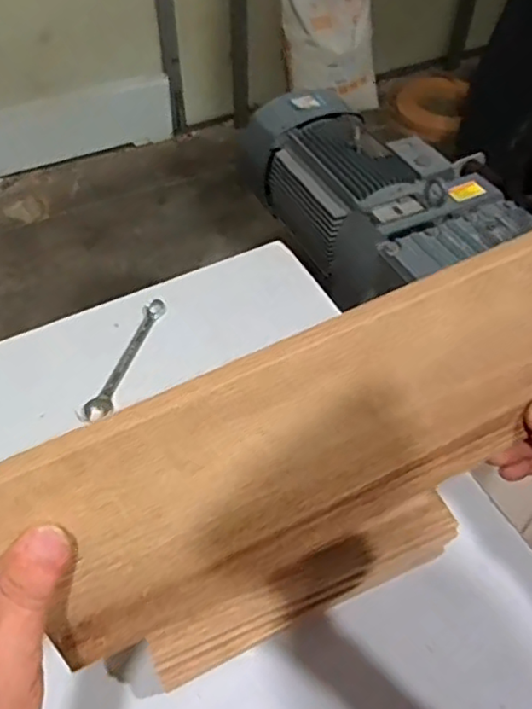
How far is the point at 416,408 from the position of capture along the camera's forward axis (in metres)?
0.329

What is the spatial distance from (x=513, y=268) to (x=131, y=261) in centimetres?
214.2

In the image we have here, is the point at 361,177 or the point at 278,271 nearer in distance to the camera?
the point at 278,271

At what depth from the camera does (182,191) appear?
259.0 centimetres

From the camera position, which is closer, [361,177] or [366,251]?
[366,251]

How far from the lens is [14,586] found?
0.251m

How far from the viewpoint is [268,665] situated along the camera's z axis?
23.57 inches

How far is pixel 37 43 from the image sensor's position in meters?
2.374

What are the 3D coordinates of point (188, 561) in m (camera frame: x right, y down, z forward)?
(-0.037, 0.100, 0.308)

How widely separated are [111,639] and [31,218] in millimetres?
2427

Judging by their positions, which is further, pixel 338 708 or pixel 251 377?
pixel 338 708

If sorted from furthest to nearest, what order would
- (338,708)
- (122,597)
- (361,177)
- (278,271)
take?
(361,177) → (278,271) → (338,708) → (122,597)

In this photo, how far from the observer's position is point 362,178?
1.043m

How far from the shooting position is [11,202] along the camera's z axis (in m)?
2.506

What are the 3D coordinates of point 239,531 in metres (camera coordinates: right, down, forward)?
(-0.013, 0.087, 0.314)

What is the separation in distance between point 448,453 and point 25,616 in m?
0.228

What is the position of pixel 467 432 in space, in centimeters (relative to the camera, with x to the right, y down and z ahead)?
(11.0, 4.2, 35.5)

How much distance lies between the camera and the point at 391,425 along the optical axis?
326 mm

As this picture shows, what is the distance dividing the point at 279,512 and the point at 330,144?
2.930 ft

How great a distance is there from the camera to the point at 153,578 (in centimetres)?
30.2

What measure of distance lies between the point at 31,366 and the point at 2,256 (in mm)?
1846

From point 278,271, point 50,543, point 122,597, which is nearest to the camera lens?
point 50,543

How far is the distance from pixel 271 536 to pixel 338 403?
80mm
